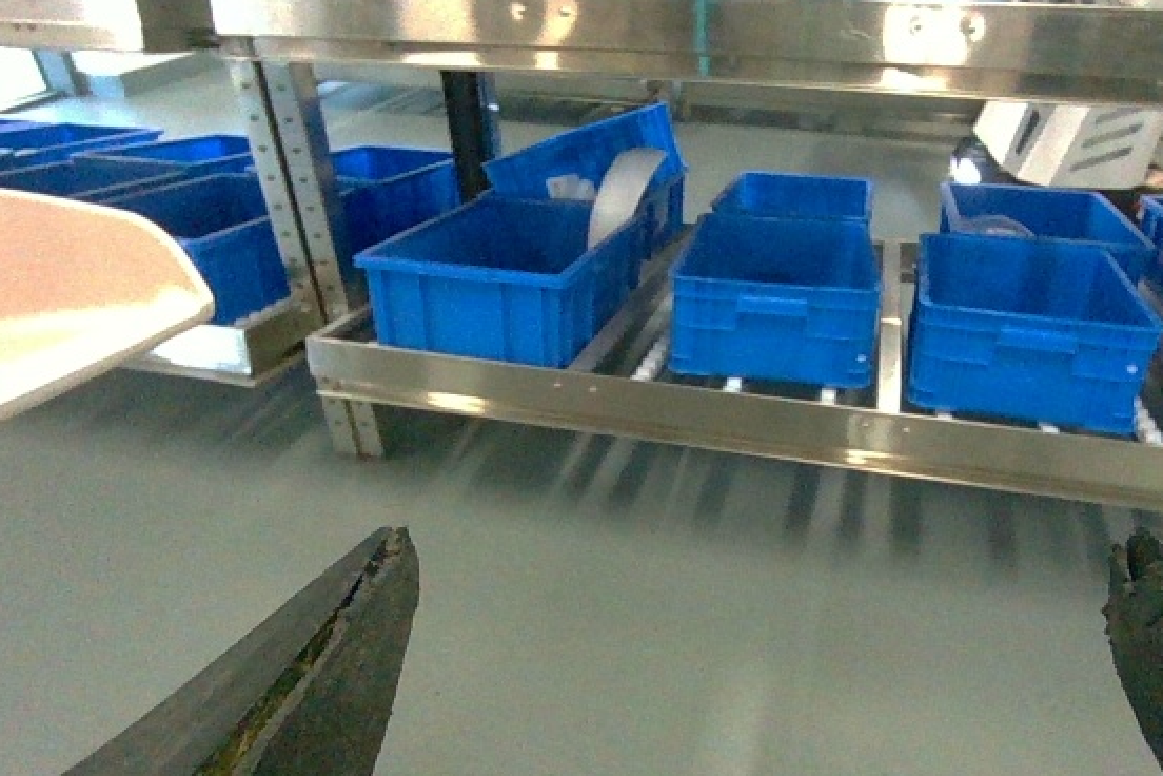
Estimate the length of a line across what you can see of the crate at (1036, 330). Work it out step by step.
Actual span: about 31.4 cm
Edges: (913, 314), (1155, 347)
Span in pixels = sqrt((1155 - 913)^2 + (347 - 314)^2) = 244 px
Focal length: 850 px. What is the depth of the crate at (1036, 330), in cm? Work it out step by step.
Depth = focal length * actual span / span in pixels = 850 * 31.4 / 244 = 109.4 cm
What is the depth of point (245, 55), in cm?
111.7
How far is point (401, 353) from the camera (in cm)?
129.5
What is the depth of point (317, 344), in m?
1.33
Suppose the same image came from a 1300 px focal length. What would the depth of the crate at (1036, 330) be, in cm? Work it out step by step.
Depth = focal length * actual span / span in pixels = 1300 * 31.4 / 244 = 167.3 cm
